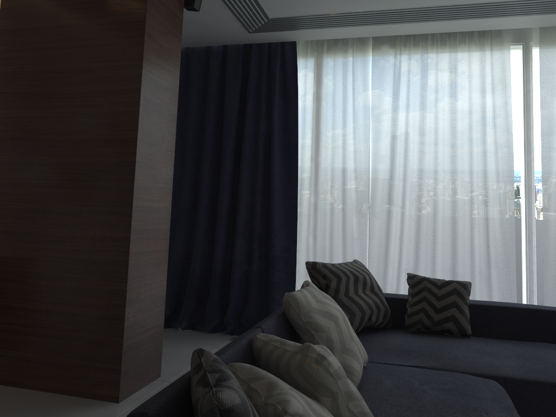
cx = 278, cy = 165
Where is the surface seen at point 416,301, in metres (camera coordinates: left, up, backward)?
(-0.89, -0.87, -3.09)

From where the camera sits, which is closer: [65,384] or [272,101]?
[65,384]

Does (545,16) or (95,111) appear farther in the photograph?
(545,16)

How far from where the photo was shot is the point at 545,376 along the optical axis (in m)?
2.28

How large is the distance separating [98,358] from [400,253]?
2.36 metres

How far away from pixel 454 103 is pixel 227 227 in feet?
7.13

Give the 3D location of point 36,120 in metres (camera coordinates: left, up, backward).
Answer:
(1.45, 0.27, -2.87)

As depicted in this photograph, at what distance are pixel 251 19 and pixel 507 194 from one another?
2429mm

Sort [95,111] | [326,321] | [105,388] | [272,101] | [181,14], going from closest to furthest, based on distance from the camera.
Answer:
[326,321], [105,388], [95,111], [181,14], [272,101]

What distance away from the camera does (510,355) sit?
8.33 feet

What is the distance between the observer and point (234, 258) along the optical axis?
411 centimetres

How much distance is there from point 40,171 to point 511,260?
3370mm

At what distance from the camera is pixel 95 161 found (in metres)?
2.74

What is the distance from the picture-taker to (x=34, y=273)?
2.76m

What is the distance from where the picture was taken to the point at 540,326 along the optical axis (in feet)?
9.86

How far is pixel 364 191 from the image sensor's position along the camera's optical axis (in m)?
4.02

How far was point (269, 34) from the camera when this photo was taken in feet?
13.4

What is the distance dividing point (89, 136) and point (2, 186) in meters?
0.65

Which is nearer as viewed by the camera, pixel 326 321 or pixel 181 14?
pixel 326 321

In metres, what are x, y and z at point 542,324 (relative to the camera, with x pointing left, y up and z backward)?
(-1.65, -0.99, -3.00)

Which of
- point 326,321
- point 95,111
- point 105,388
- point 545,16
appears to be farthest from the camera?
point 545,16

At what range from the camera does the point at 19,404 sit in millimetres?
2469

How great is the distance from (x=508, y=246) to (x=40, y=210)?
10.8ft
